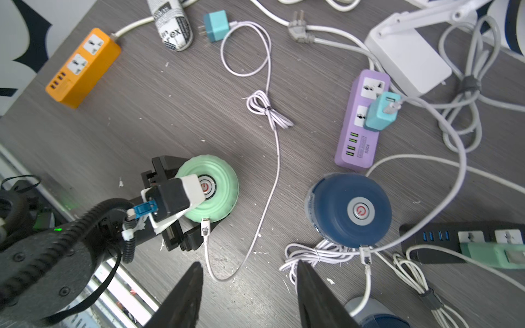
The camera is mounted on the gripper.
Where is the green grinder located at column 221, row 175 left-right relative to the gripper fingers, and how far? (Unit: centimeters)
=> left by 4.1 cm
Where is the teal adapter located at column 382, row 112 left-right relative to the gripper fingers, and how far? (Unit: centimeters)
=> right by 18.1 cm
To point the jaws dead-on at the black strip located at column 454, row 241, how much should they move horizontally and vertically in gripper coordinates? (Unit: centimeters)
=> right by 29.4 cm, then down by 12.5 cm
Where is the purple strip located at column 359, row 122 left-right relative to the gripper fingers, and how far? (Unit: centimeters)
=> right by 17.4 cm
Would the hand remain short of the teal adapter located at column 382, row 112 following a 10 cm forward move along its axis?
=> yes
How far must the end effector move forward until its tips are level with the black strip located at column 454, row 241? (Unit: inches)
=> about 5.3 in
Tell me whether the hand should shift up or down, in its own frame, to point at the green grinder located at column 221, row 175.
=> down
